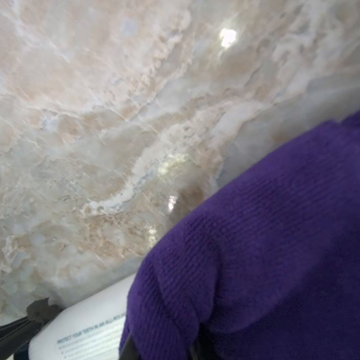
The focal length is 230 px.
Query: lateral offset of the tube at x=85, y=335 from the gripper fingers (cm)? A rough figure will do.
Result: left by 5
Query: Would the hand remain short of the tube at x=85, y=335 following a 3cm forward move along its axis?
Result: nope
